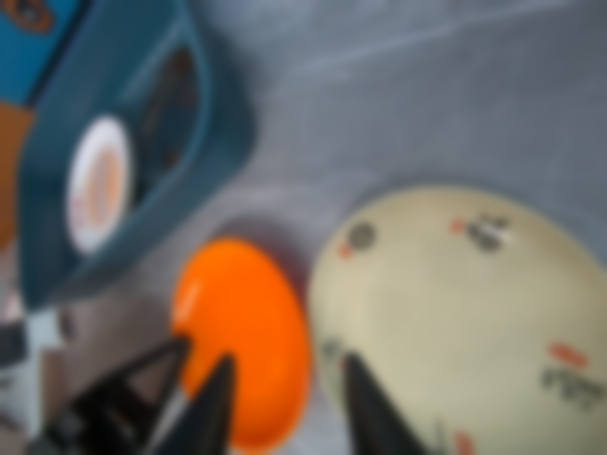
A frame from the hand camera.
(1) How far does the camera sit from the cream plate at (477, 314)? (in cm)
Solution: Approximately 15.0 cm
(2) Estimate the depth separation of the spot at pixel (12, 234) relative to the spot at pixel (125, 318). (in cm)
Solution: Approximately 23.6 cm
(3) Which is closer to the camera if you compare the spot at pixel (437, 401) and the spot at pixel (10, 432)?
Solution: The spot at pixel (437, 401)
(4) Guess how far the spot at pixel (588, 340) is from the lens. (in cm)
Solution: Approximately 12.9 cm
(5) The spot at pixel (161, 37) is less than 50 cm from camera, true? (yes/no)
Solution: Yes
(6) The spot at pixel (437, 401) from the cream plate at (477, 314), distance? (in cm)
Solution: Approximately 5.2 cm
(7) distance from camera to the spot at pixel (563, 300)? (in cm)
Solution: Approximately 13.3 cm
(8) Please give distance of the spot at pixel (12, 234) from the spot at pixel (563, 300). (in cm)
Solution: Approximately 89.0 cm
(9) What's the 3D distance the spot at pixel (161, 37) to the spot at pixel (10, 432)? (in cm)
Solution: Approximately 68.2 cm
